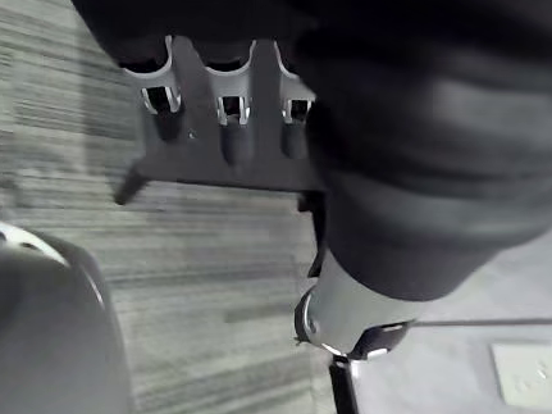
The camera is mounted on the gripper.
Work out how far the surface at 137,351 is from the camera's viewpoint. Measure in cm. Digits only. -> 56.9
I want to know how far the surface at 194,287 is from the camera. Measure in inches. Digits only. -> 25.5
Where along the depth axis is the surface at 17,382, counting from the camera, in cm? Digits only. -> 10.6
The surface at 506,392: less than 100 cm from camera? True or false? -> true
